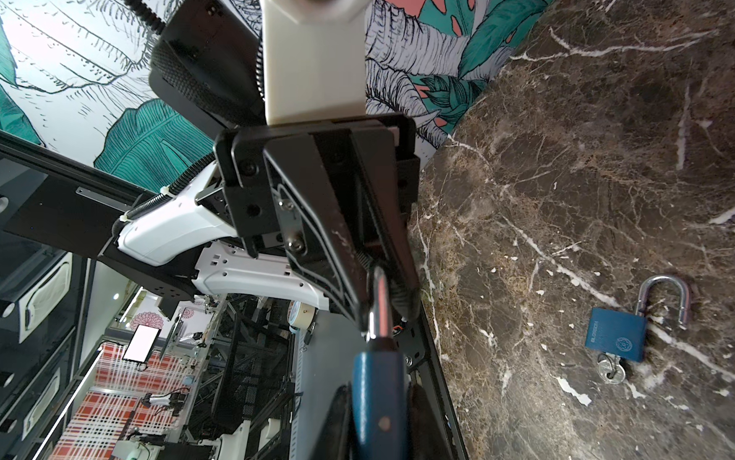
<question>Between the loose padlock at (x=615, y=333) and the silver shackle at (x=380, y=302), how far is it? Answer in cm. Format: JSON</question>
<answer>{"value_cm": 25.9}</answer>
<question>What's the distance to the silver shackle at (x=380, y=302) from the camera position? Answer in cm. Format: JSON</question>
<answer>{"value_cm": 8.3}</answer>
<question>Report the depth value at the spot at pixel (x=104, y=220). Answer in cm. Format: JSON</question>
<answer>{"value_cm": 69.1}</answer>
